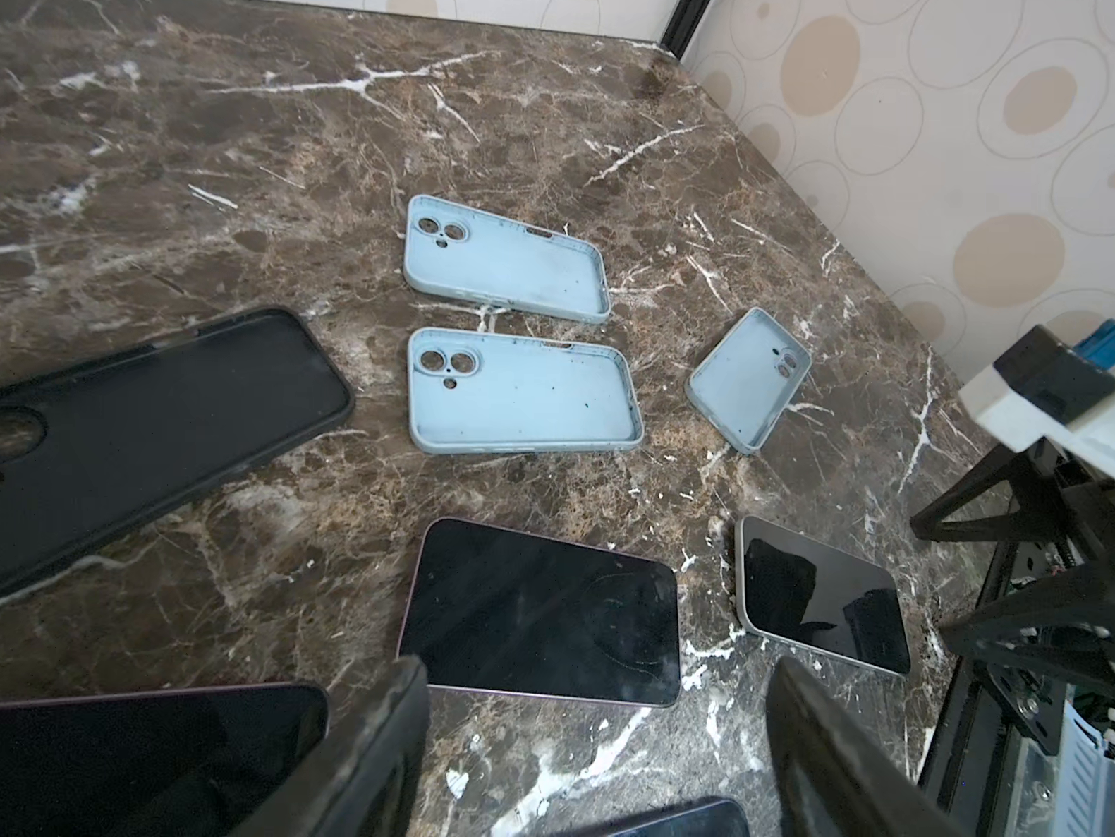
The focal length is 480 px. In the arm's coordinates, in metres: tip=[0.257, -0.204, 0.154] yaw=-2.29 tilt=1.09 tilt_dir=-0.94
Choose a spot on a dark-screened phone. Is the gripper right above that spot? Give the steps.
Dark-screened phone: at (116, 753)
Where the gripper would land: (455, 721)
Offset right in the image: about -0.115 m
Offset up in the image: about -0.010 m
Image right, in the arm's axes = (cos(yaw), sin(yaw)) = (cos(-2.29), sin(-2.29)) = (-0.659, -0.752)
Image up, in the arm's axes = (-sin(yaw), cos(yaw)) = (0.752, -0.659)
Move = offset right * image right + offset up * image up = -0.115 * (-0.659, -0.752) + (-0.010) * (0.752, -0.659) = (0.068, 0.093) m
Target = tip + move = (0.257, -0.204) + (0.068, 0.093) = (0.325, -0.111) m
Distance to move = sqrt(0.068^2 + 0.093^2) = 0.115 m
Lined up (within 0.02 m)? 0.115 >= 0.02, so no
